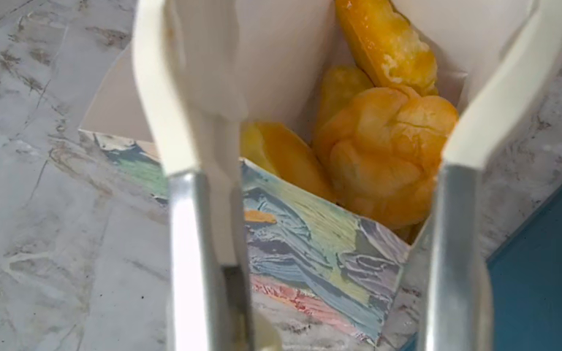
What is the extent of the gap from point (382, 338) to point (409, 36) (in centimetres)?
21.4

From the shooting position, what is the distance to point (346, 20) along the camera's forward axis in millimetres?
340

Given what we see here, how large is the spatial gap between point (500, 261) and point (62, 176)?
386 mm

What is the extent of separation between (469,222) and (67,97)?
496 mm

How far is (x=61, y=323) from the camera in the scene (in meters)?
0.420

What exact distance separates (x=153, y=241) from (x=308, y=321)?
5.74 inches

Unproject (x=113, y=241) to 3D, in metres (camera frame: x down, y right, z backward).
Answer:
(0.051, -0.139, -0.439)

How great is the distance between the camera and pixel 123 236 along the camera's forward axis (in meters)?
0.439

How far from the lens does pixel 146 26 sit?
0.079 metres

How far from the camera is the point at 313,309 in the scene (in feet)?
1.229

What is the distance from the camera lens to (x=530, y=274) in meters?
0.375

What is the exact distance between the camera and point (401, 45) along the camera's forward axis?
321 mm

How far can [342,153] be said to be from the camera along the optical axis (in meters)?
0.309

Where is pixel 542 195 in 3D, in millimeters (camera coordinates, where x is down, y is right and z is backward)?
(16, 225, -401)

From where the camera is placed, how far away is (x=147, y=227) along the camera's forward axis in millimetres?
439

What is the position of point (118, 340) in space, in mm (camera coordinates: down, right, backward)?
(118, -124, -409)
